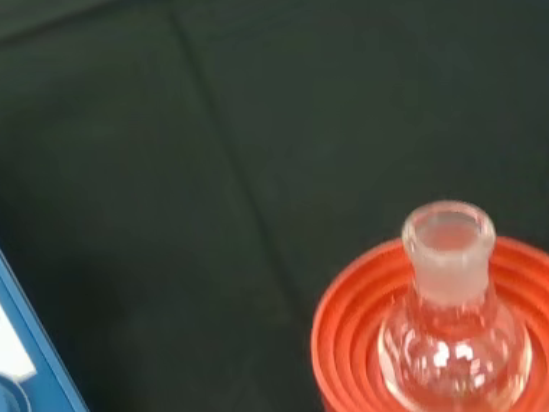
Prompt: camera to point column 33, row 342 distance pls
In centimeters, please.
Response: 33.3 centimeters from the camera.

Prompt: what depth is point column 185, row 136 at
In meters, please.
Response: About 0.470 meters.

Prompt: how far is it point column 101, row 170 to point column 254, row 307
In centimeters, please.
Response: They're about 13.2 centimeters apart.

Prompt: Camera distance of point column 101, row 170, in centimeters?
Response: Maybe 46.1 centimeters.

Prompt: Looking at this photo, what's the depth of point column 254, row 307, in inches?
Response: 14.9 inches from the camera.

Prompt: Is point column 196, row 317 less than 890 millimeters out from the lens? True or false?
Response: true

